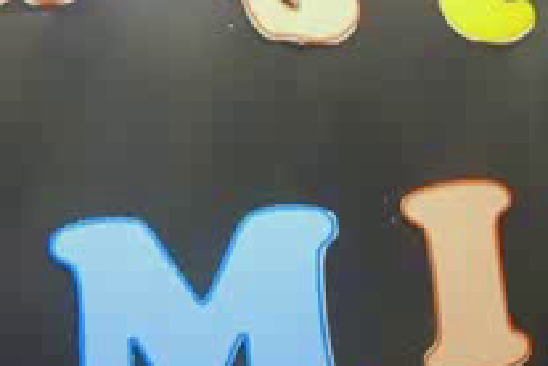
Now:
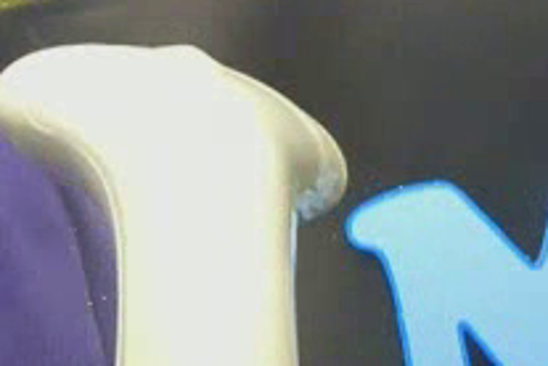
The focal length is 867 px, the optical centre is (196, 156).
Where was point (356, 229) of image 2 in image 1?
[57, 245]
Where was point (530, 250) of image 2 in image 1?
[201, 289]
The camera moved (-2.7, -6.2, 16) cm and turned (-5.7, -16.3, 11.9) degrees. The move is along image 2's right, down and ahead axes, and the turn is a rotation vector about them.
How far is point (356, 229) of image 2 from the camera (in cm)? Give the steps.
Match in image 1: (57, 245)
Lens distortion: too large to triangulate
Depth by eye ≈ 84.7 cm
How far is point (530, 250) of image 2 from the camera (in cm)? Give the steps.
Match in image 1: (201, 289)
Lens distortion: too large to triangulate
Depth by eye ≈ 81.8 cm
